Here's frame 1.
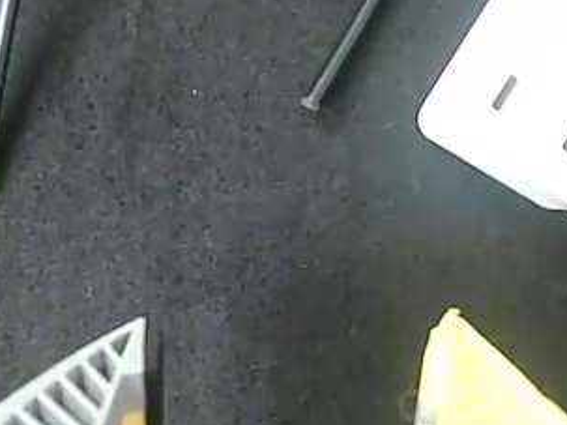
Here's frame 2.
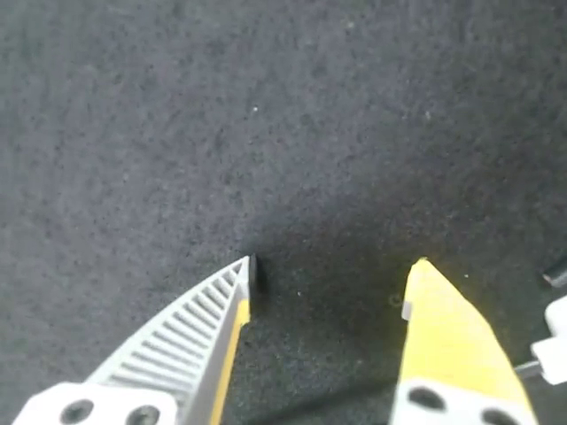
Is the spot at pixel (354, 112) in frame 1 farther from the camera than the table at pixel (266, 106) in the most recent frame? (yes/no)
yes

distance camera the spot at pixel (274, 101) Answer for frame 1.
around 0.157 meters

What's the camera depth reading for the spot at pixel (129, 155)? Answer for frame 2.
around 0.114 meters

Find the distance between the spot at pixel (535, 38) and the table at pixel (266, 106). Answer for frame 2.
around 0.070 meters

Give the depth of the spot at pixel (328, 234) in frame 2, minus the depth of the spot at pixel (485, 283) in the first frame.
-0.037 meters

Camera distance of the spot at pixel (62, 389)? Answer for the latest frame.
around 0.073 meters

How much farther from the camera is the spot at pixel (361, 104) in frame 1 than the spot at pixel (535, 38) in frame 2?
0.055 meters

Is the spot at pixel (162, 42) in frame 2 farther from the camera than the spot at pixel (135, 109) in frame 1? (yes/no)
no

